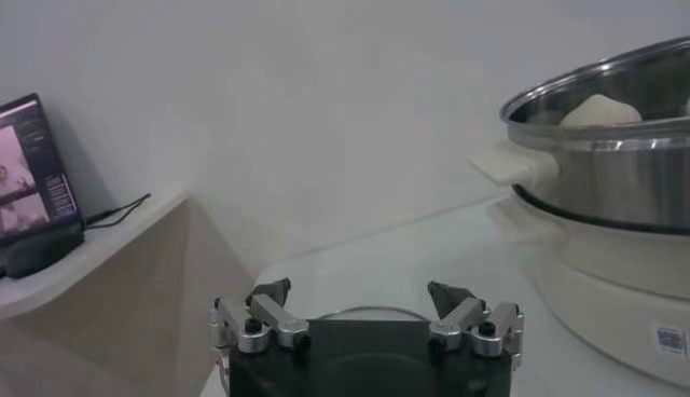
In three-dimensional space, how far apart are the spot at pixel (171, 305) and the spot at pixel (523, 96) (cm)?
78
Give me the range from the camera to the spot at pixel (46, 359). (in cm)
86
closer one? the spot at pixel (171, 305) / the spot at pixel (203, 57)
spot at pixel (203, 57)
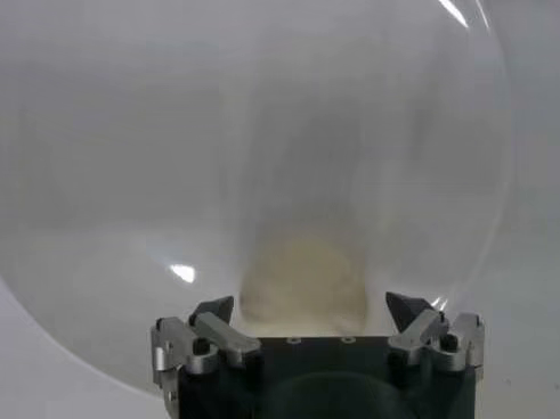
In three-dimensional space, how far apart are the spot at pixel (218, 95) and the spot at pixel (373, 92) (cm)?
9
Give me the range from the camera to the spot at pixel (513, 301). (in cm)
26
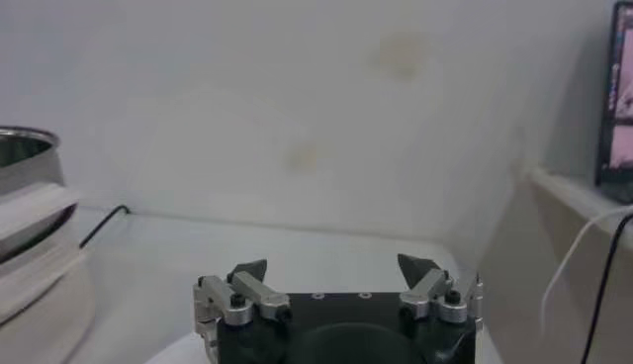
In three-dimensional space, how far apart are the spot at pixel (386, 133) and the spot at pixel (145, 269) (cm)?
44
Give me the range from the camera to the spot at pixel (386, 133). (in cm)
56
